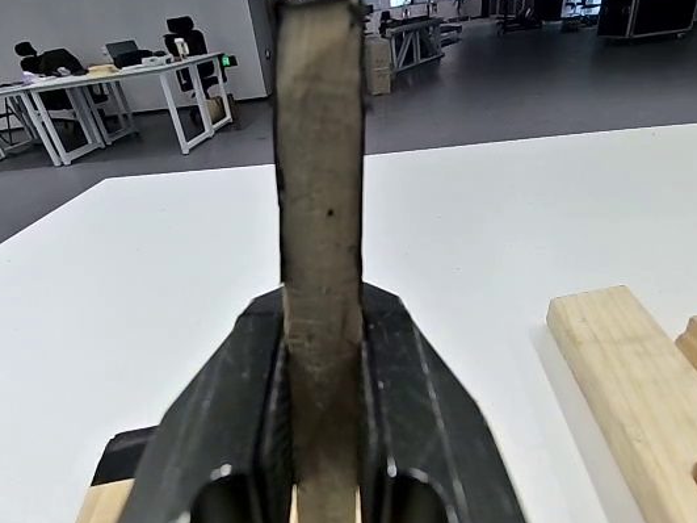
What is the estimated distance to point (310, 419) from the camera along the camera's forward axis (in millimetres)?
67

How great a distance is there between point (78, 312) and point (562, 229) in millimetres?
375

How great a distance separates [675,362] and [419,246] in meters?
0.18

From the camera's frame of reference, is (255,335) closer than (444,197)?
Yes

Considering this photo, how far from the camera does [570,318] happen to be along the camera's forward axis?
0.19 meters

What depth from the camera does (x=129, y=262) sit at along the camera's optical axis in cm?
35.3

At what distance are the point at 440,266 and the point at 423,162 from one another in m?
0.21

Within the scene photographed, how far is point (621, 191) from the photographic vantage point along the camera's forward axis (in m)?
0.35

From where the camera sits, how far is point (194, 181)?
1.673 ft

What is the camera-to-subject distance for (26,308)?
30.8cm

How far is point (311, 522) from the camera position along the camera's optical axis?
7.2 centimetres

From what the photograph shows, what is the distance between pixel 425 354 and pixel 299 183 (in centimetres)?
3.4

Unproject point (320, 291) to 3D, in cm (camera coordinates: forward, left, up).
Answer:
(6.4, 0.5, -0.5)

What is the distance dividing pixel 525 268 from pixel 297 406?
245 mm

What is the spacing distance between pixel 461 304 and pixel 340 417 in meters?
0.20

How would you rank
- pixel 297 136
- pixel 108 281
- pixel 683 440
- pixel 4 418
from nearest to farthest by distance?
1. pixel 297 136
2. pixel 683 440
3. pixel 4 418
4. pixel 108 281

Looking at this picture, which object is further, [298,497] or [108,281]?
[108,281]

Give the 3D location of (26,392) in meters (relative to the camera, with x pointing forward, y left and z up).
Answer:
(0.230, 0.193, -0.079)

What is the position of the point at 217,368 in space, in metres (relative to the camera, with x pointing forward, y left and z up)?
(0.065, 0.022, -0.018)

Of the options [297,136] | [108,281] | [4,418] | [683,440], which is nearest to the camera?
[297,136]

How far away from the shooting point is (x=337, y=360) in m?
0.07

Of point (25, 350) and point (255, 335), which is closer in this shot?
point (255, 335)

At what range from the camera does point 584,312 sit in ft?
0.63
